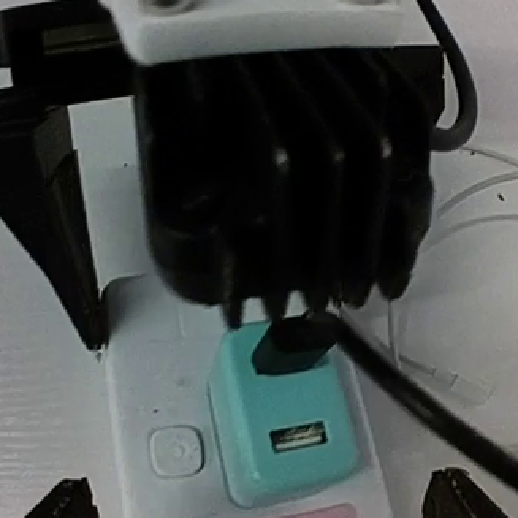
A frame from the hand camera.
Q: If I'm the end effector, what's the offset to the teal plug at x=290, y=430 from my fingertips in inches? Answer in a sentence.
A: The displacement from the fingertips to the teal plug at x=290, y=430 in the end-effector frame is 0.3 in to the right, 0.0 in up and 0.8 in forward.
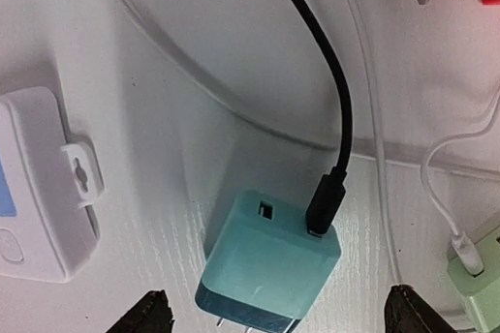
Q: If I'm the end effector, what's the offset to the socket from my fingertips in inches? Answer in a sentence.
A: The displacement from the fingertips to the socket in the end-effector frame is 3.7 in to the left, 1.2 in up and 0.9 in forward.
